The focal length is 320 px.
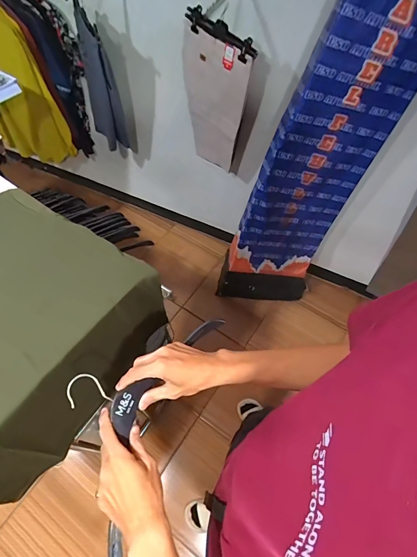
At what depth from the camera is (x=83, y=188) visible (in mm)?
2149

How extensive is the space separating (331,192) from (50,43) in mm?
1401

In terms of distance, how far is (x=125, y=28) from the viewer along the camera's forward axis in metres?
1.404

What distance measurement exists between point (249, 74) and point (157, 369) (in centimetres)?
111.8

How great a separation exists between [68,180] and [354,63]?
189.6 cm

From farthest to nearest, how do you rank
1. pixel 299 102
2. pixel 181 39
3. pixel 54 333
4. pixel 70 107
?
pixel 70 107, pixel 181 39, pixel 299 102, pixel 54 333

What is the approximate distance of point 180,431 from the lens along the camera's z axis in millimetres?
1360

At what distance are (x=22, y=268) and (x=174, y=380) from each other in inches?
13.53

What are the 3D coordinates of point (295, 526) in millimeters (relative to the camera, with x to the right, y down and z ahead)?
(73, 208, 266)

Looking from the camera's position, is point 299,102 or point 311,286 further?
point 311,286

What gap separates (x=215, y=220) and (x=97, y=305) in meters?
1.378

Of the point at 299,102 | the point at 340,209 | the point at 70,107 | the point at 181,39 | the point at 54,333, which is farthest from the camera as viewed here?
the point at 70,107

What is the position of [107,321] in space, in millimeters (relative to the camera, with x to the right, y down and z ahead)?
(-183, 77, 573)

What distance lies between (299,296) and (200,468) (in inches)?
36.57

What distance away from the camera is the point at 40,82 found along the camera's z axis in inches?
56.66

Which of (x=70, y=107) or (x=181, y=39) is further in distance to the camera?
(x=70, y=107)

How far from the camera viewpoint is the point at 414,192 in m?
1.354

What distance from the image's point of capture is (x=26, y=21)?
1.337 meters

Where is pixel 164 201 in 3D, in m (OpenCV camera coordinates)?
(-0.266, -0.468, 1.926)

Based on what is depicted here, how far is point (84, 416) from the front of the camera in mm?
655

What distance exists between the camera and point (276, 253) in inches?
60.43

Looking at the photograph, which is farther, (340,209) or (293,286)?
(293,286)

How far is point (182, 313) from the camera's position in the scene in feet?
5.690
